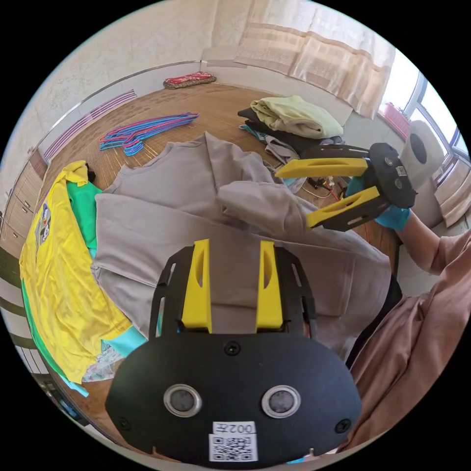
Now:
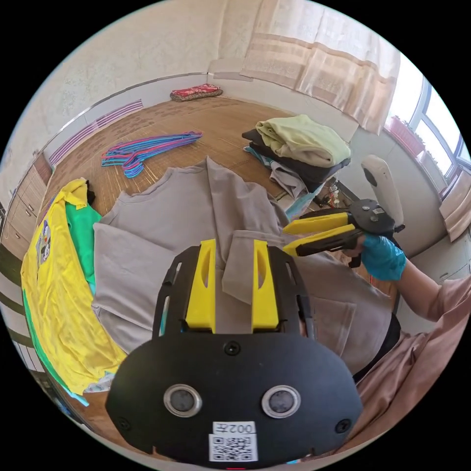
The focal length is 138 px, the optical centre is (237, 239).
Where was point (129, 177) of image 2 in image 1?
[129, 155]
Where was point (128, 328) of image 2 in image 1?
[128, 286]
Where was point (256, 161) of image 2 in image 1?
[251, 137]
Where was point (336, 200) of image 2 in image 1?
[331, 182]
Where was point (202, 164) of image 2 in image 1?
[200, 138]
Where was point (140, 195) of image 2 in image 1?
[141, 167]
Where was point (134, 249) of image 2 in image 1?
[137, 211]
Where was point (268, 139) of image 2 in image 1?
[263, 115]
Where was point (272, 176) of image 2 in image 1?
[267, 148]
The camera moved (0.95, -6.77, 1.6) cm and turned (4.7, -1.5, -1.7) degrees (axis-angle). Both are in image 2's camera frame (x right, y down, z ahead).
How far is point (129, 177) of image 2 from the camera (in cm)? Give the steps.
Same point in image 1: (129, 155)
Lens distortion: too large to triangulate
Depth by eye: about 37.8 cm
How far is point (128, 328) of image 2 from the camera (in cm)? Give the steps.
Same point in image 1: (128, 286)
Lens distortion: too large to triangulate
Depth by eye: about 17.2 cm
